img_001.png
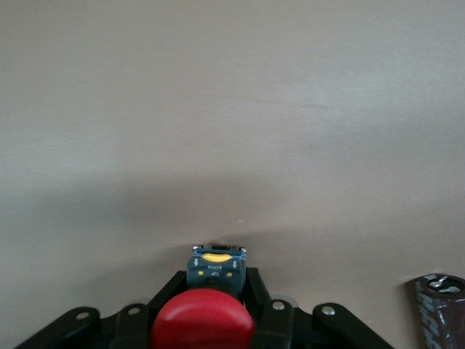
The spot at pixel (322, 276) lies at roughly 17.7 centimetres from the camera.
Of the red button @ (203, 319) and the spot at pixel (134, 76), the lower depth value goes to the red button @ (203, 319).
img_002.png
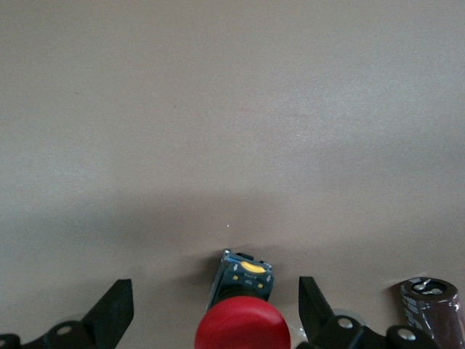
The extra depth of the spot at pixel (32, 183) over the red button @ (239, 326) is 5.9 centimetres.
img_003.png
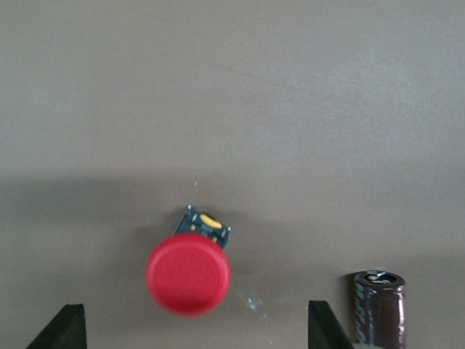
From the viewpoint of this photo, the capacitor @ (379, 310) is 23.8 centimetres away.
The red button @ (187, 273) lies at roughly 17.9 centimetres from the camera.
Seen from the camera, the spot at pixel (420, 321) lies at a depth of 26.0 centimetres.
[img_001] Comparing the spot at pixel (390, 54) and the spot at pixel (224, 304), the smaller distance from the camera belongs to the spot at pixel (224, 304).
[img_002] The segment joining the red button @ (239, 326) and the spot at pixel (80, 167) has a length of 13.4 centimetres.
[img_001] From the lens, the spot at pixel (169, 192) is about 17.0 centimetres away.
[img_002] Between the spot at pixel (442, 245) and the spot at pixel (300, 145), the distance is 11.7 centimetres.
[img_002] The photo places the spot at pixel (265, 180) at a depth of 17.9 centimetres.
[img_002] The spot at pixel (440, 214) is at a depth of 18.4 centimetres.
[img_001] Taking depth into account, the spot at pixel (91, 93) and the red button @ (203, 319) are 13.8 centimetres apart.
